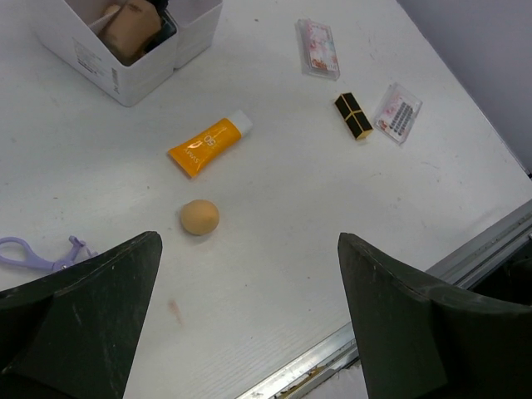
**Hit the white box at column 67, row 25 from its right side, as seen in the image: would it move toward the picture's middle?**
no

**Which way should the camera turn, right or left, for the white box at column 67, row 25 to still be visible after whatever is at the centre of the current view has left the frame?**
left

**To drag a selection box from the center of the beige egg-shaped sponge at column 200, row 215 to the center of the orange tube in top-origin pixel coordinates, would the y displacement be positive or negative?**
negative

